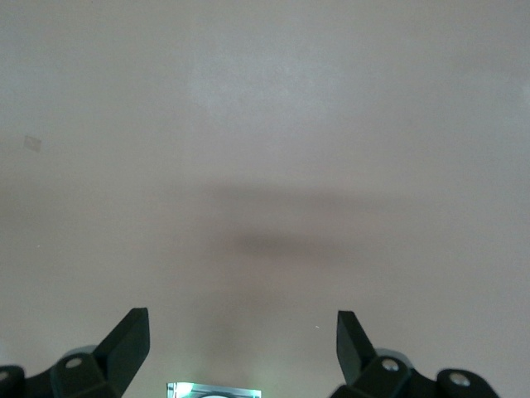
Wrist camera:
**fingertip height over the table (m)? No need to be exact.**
The tips are 0.41 m up.

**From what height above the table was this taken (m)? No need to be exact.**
The camera is at 0.56 m.

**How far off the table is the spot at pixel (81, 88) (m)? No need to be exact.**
Its height is 0.00 m.

